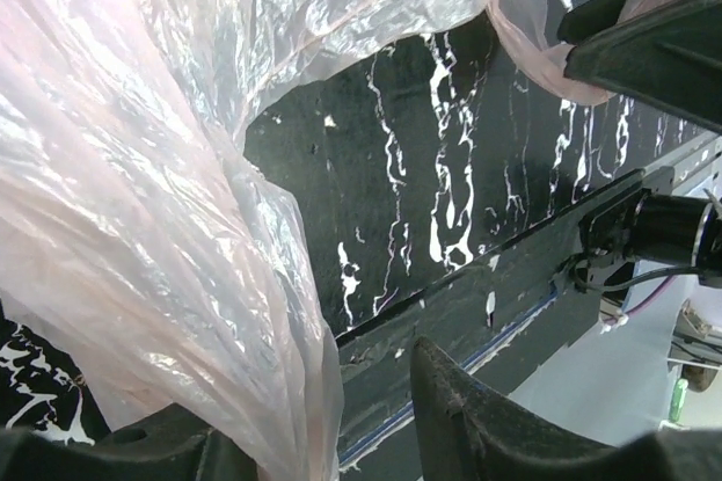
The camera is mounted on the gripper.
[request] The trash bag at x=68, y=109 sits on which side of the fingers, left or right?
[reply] left
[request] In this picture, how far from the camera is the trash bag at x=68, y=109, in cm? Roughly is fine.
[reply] 12 cm
